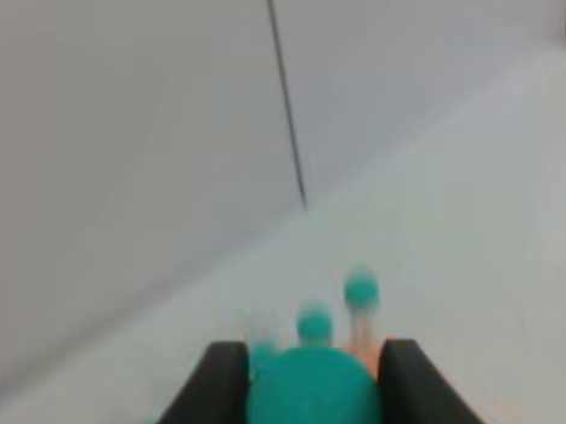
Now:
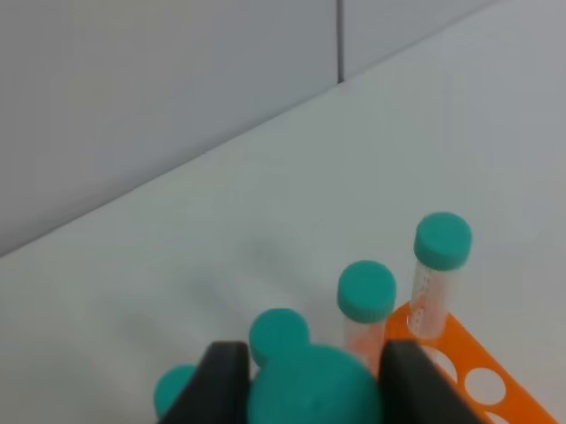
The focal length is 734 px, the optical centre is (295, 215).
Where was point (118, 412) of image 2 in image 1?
out of view
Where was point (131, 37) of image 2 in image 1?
[193, 192]
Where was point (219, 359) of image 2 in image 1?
on the gripper
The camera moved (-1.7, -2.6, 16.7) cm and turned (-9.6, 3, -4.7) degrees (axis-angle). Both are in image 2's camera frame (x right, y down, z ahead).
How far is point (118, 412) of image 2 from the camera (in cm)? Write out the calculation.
In image 1: out of view, so can't triangulate
Depth by eye ≈ 40.5 cm
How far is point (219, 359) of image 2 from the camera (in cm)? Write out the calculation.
In image 1: it moves with the camera, so can't triangulate
Depth by eye ≈ 11.2 cm
